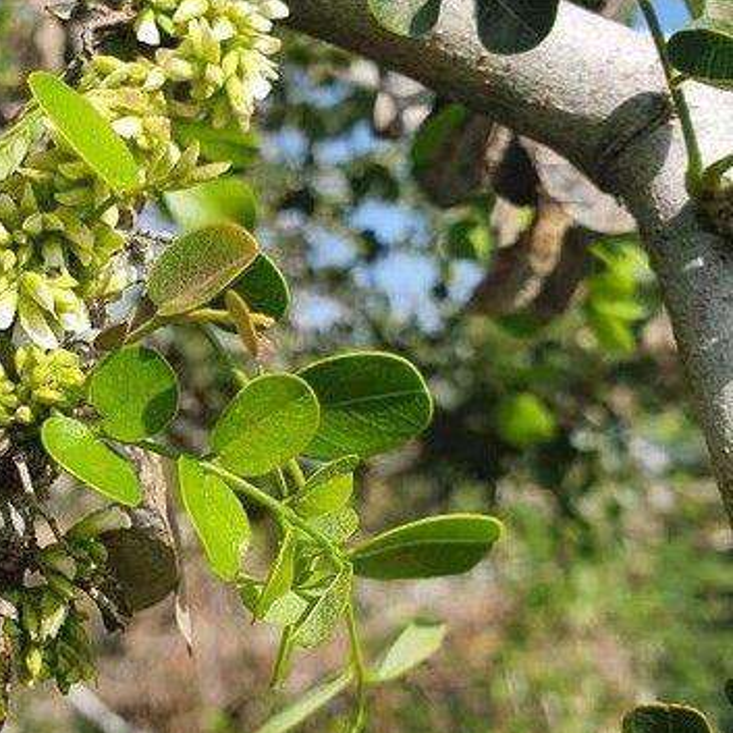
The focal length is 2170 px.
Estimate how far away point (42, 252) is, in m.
0.340
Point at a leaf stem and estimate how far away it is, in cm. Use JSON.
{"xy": [642, 5], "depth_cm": 37.7}
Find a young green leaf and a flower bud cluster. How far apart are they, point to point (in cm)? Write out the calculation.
Young green leaf: pixel (428, 547), depth ≈ 34.6 cm
Flower bud cluster: pixel (142, 106), depth ≈ 34.4 cm
Offset across the image ≈ 8.4 cm
Depth offset = 34.6 - 34.4 = 0.2 cm
Total distance = sqrt(offset across the image^2 + depth offset^2) = sqrt(8.4^2 + 0.2^2) = 8.4 cm
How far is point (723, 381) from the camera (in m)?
0.361
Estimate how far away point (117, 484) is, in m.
0.323
